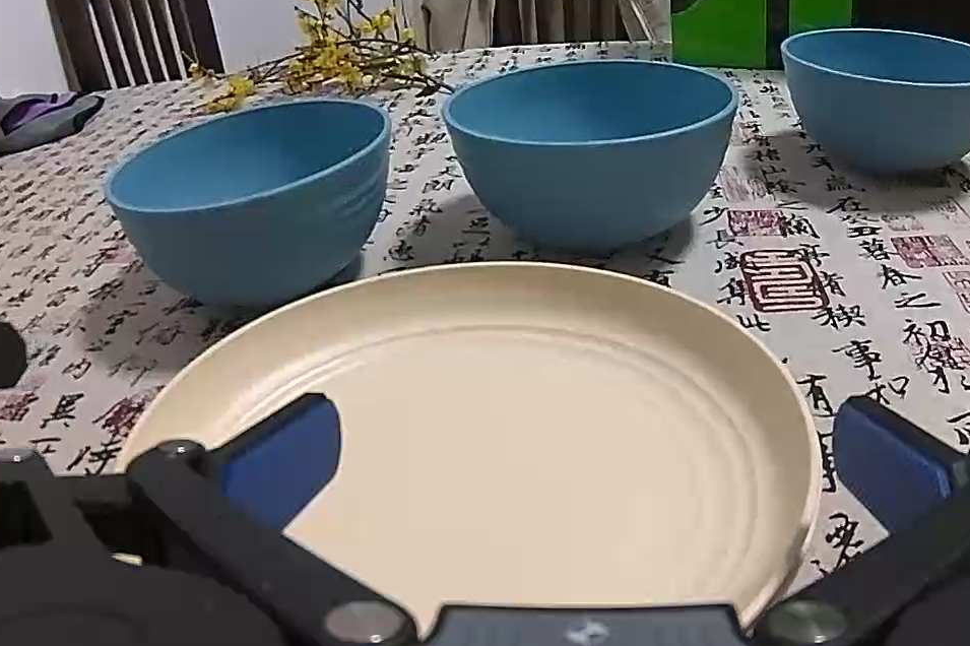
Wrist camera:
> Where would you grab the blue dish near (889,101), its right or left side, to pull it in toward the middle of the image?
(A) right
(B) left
(B)
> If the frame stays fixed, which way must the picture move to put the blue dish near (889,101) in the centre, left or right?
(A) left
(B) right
(A)
